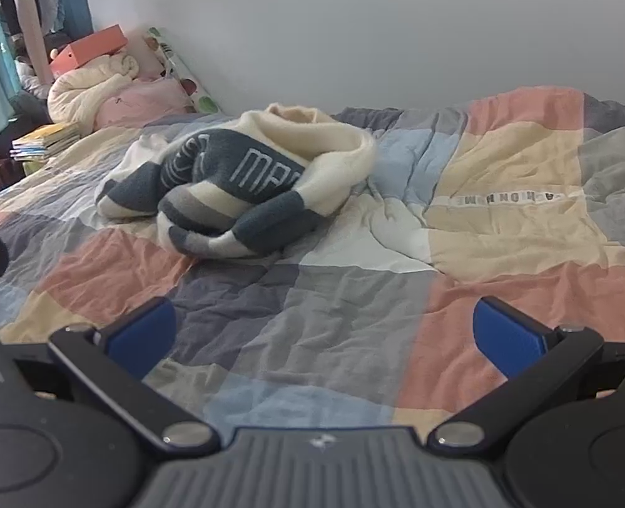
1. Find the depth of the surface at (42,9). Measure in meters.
About 1.52 m
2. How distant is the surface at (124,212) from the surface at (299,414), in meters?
About 0.50 m
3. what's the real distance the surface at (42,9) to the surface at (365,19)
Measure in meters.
About 1.38 m
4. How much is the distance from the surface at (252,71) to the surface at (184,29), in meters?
About 0.43 m
